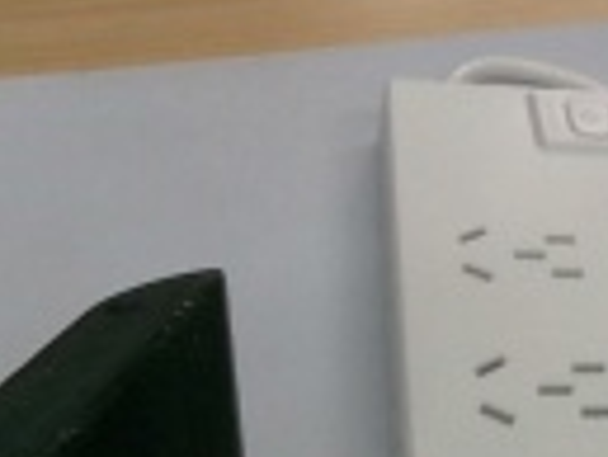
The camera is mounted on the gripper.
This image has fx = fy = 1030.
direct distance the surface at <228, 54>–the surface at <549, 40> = 0.120m
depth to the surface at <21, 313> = 0.278m
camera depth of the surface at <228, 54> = 0.400m
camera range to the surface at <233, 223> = 0.303m
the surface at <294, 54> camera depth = 0.364m
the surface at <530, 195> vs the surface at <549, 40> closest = the surface at <530, 195>
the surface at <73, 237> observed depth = 0.298m
